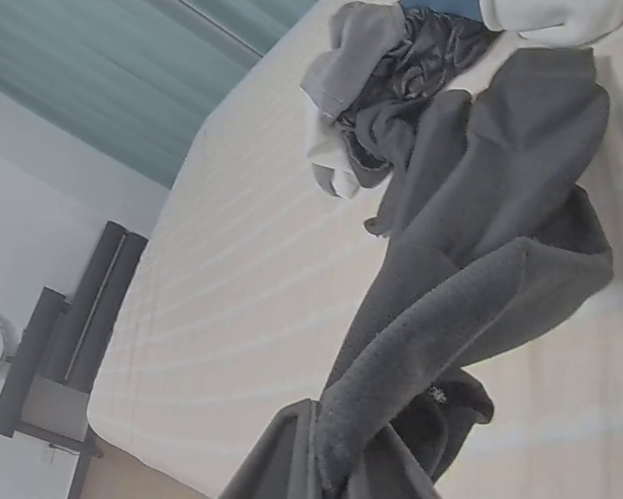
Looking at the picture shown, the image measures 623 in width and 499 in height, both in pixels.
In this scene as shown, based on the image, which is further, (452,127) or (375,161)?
(375,161)

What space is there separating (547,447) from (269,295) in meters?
0.452

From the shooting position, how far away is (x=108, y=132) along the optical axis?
266.3cm

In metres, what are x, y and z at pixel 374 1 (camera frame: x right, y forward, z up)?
(0.144, 0.810, 0.560)

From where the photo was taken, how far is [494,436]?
264 millimetres

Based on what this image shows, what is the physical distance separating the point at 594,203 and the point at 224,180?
0.980 metres

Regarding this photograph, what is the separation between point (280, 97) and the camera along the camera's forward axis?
104.8 cm

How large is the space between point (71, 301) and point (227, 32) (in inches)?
82.46

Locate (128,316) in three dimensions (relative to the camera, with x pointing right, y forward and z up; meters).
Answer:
(-0.633, 1.345, -0.245)

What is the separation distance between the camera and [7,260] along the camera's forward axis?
2.556 meters

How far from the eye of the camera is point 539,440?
9.32 inches

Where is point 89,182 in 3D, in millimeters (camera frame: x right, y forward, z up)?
(-1669, 2771, 462)

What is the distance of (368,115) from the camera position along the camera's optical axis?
46.7 cm

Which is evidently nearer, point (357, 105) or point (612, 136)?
point (612, 136)

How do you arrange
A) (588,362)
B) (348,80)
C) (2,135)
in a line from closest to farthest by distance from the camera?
1. (588,362)
2. (348,80)
3. (2,135)

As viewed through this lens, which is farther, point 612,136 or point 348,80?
point 348,80

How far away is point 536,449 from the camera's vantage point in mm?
236

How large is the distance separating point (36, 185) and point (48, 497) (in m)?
2.248

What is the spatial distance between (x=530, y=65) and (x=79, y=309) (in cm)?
295.3

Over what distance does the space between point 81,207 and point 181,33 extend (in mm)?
1587

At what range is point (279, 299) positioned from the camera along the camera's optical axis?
59.3 cm

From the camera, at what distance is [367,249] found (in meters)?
0.480

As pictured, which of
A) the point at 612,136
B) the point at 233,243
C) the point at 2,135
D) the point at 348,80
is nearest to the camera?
the point at 612,136
